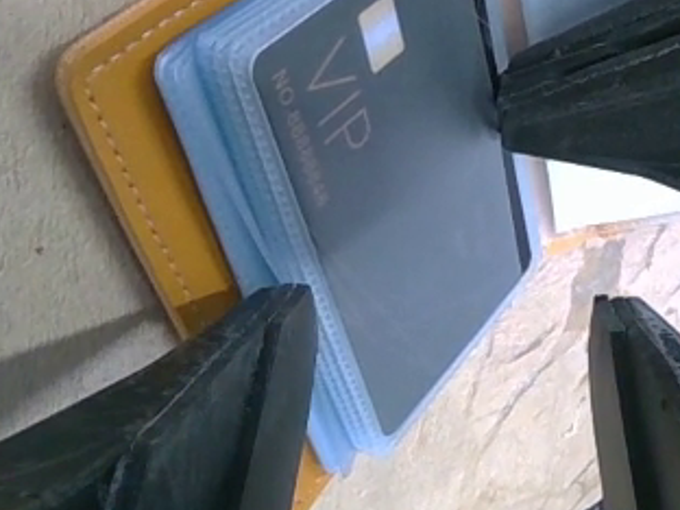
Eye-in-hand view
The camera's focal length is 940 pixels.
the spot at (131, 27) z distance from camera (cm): 13.0
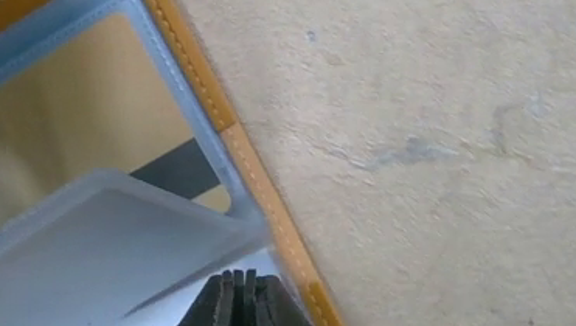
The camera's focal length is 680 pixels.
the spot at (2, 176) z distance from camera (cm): 16.7
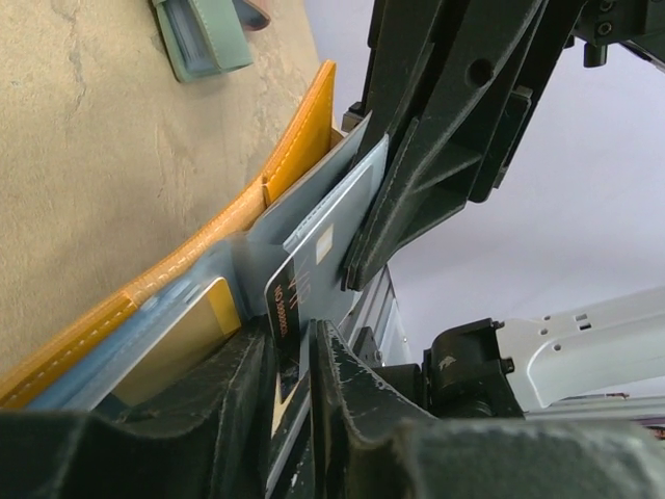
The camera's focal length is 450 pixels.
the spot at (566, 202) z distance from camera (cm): 60.5
